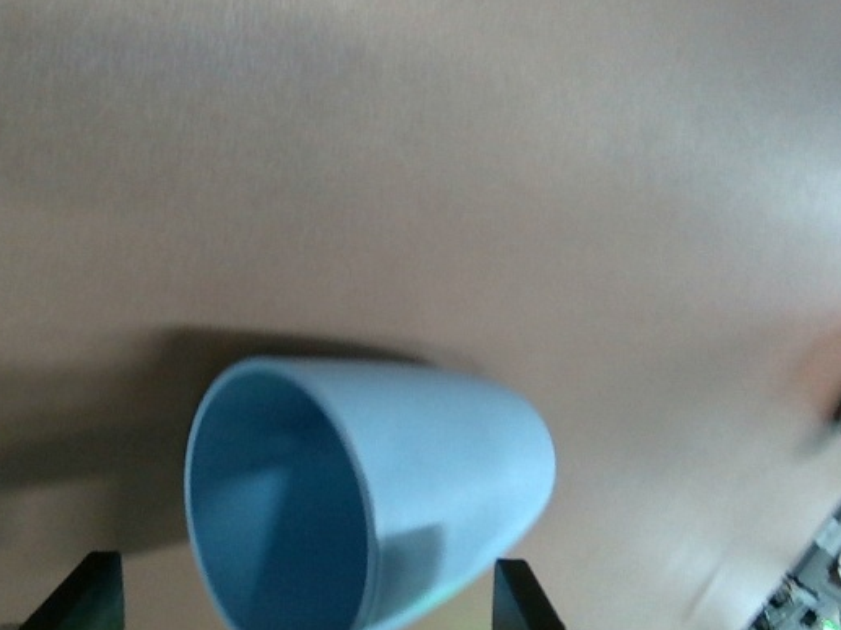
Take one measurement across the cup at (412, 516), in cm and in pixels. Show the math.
Physical size ≈ 10.5 cm
Endpoints: (187, 516), (537, 516)
Size in pixels = 537 − 187 = 350 px
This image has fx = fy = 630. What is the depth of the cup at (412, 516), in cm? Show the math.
Distance = focal length × physical size / size in pixels = 630 × 10.5 / 350 = 18.9 cm
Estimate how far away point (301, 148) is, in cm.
15.9
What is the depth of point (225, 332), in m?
0.173
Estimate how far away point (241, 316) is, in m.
0.174
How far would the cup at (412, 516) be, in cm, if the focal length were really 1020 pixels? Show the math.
Distance = focal length × physical size / size in pixels = 1020 × 10.5 / 350 = 30.6 cm
